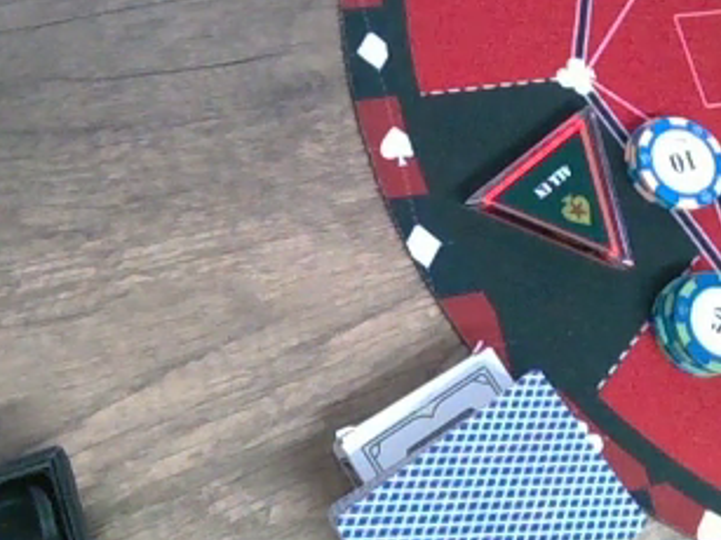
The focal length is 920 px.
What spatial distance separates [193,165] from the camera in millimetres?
348

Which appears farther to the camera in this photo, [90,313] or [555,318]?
[555,318]

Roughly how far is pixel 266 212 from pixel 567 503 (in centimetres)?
14.9

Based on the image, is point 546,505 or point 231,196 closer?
point 546,505

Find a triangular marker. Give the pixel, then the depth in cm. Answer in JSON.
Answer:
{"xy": [562, 193], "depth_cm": 36.8}

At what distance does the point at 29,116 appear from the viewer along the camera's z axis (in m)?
0.341

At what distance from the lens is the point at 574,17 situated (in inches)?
15.59

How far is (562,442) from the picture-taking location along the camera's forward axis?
30.6 cm

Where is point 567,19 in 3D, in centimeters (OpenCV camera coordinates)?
(9.0, -10.9, 39.5)

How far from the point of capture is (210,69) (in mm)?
360

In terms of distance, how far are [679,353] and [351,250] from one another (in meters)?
0.132

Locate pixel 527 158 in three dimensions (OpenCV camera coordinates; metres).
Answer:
(0.067, -0.045, 0.368)

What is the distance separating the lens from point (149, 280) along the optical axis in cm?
33.3

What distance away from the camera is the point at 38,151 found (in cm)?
33.8

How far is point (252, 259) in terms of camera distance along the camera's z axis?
342mm

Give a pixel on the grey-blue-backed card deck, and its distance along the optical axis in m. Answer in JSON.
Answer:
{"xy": [492, 522], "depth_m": 0.295}

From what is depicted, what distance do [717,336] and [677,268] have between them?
0.112 feet

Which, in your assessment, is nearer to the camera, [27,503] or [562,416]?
[27,503]

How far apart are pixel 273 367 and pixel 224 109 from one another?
0.103 metres
